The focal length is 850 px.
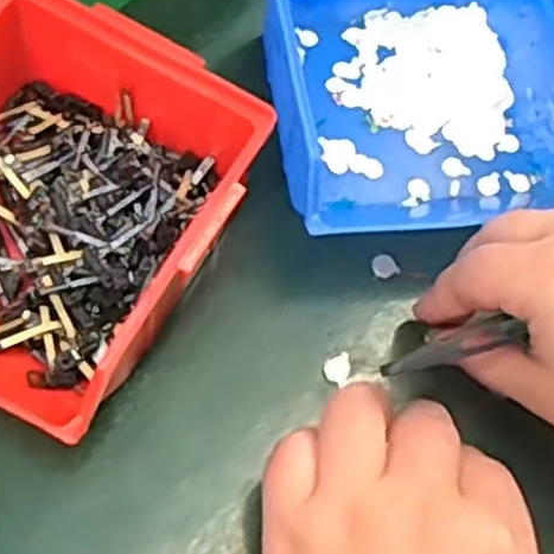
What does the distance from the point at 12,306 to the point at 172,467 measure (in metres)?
0.086

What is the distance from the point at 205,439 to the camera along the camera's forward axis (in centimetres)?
31.7

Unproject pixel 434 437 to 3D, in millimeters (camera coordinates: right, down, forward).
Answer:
(48, 49, 272)

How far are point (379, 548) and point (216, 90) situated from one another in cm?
16.4

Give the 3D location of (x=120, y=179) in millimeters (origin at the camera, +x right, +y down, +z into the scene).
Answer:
(-62, -39, 333)

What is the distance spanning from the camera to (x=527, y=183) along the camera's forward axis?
37.7 cm

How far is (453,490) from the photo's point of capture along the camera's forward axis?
0.844 feet

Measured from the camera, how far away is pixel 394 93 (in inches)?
15.22

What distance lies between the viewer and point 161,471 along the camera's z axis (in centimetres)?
31.0

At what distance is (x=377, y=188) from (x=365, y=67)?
6.4cm

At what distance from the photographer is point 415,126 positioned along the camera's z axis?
381mm

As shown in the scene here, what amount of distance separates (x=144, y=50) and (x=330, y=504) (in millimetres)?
172

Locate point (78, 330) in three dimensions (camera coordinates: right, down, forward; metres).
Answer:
(-0.073, 0.019, 0.314)

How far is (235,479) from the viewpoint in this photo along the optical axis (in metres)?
0.311

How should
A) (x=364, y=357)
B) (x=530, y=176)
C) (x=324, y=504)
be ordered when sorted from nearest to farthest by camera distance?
(x=324, y=504) → (x=364, y=357) → (x=530, y=176)

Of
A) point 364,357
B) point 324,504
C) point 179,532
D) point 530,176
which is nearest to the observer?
point 324,504

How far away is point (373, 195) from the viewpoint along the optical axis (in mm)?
367

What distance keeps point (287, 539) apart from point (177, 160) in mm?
156

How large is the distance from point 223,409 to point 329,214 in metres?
0.093

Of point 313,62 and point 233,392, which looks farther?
point 313,62

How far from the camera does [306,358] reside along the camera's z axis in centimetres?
33.8

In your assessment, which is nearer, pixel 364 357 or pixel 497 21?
pixel 364 357

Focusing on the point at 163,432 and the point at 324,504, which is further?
the point at 163,432
